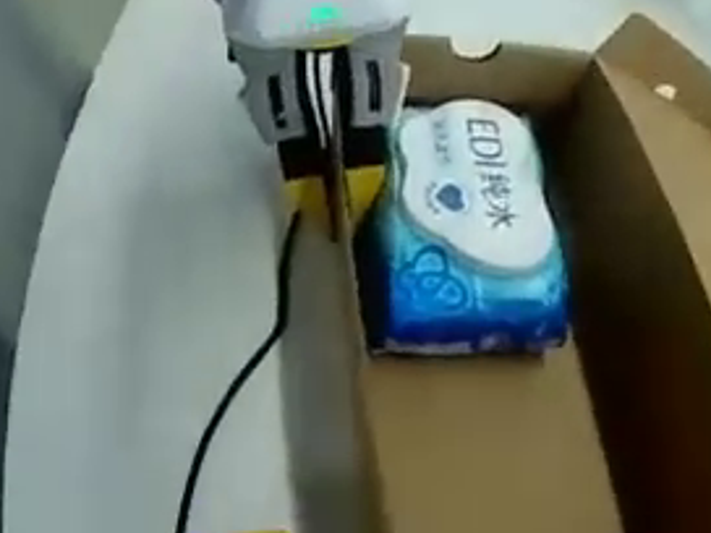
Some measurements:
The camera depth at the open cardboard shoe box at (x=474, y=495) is 242 millimeters.
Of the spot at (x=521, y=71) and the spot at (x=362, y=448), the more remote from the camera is the spot at (x=521, y=71).
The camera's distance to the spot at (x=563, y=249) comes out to 315 millimeters.
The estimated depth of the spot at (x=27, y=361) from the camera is 258 millimeters.
